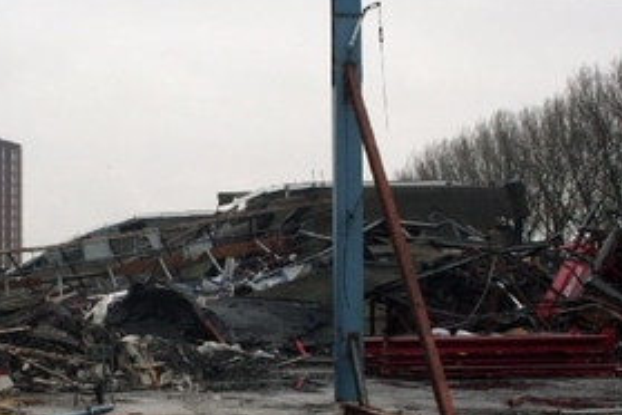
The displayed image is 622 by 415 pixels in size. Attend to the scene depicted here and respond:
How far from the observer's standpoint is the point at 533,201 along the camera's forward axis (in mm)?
45331

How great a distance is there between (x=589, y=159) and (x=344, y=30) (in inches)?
1206

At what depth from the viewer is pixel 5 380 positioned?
1604 cm

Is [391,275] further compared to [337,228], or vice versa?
[391,275]

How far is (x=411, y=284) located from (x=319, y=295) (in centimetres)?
1415

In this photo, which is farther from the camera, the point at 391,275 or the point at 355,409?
the point at 391,275

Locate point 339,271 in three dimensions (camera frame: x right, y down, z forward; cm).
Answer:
(33, 73, 1226)

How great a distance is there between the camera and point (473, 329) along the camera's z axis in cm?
2328

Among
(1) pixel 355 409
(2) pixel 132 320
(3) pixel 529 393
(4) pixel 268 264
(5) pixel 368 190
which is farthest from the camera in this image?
(5) pixel 368 190

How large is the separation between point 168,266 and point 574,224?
18864mm

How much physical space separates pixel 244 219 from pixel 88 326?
11434 mm

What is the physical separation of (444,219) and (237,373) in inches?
492

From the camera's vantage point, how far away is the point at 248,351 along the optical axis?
2149cm

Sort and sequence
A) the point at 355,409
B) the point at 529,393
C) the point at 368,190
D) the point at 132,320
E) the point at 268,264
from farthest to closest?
the point at 368,190 → the point at 268,264 → the point at 132,320 → the point at 529,393 → the point at 355,409

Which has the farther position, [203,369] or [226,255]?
[226,255]

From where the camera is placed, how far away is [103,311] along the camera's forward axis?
845 inches

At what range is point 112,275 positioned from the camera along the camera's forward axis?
28.8 meters

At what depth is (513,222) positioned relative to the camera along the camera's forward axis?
35.9 meters

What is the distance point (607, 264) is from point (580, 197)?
17.1m

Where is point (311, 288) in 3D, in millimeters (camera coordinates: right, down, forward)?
(-7, 1865, 24313)

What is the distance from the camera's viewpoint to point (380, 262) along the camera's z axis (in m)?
24.9

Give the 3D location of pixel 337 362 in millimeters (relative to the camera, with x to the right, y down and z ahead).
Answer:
(315, 1837, 12574)

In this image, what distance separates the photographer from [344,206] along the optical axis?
1231 centimetres
